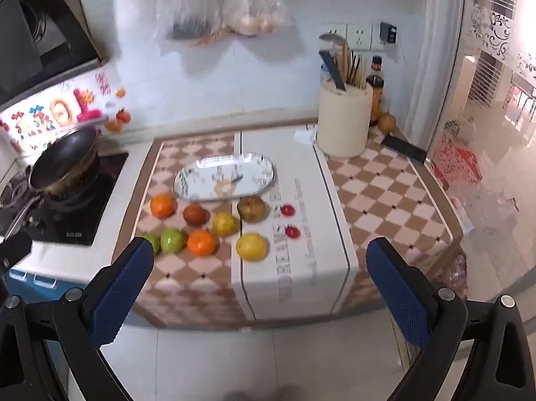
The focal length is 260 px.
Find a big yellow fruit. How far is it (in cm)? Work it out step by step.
Location: (251, 246)
Edges: (236, 247), (268, 247)
Apparent span = 268 - 236 = 32 px
Physical span ≈ 6.7 cm
Distance = focal length × physical span / apparent span = 260 × 6.7 / 32 = 54.4 cm
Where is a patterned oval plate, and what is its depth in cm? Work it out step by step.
Location: (223, 177)
Edges: (174, 182), (274, 172)
Apparent span = √((274 - 174)² + (182 - 172)²) = 100 px
Physical span ≈ 27.7 cm
Distance = focal length × physical span / apparent span = 260 × 27.7 / 100 = 72.0 cm
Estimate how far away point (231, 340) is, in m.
1.002
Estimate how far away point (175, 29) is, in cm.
54.4
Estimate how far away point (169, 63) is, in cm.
72.2
